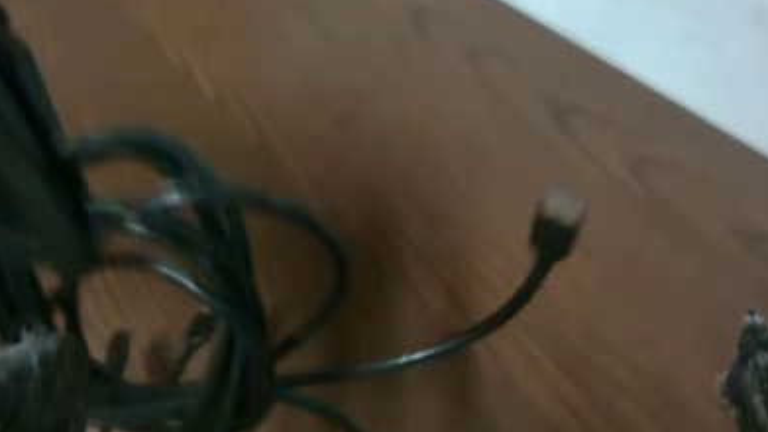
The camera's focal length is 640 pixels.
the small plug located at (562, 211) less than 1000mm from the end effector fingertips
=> Yes.
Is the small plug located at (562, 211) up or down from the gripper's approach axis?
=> Down.
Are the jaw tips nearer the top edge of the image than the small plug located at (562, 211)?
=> No.
